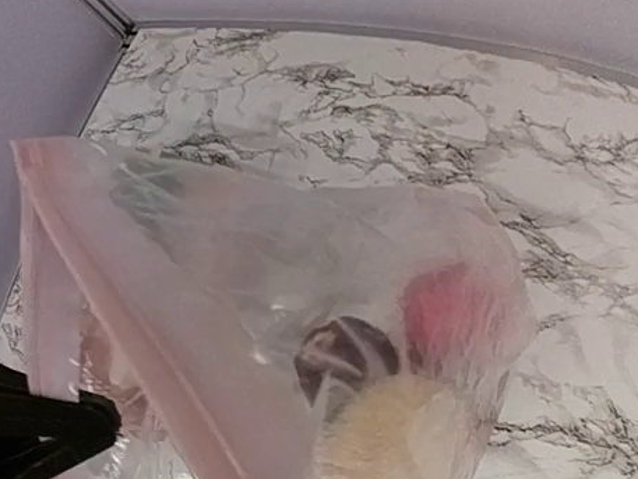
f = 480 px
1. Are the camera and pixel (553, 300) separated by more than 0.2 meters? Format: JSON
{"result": true}
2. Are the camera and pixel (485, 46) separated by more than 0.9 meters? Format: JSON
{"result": false}
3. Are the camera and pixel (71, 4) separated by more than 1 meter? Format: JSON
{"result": false}
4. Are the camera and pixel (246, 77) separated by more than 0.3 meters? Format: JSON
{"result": true}
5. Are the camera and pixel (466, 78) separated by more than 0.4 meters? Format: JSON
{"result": true}
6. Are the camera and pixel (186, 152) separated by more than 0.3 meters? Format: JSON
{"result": true}
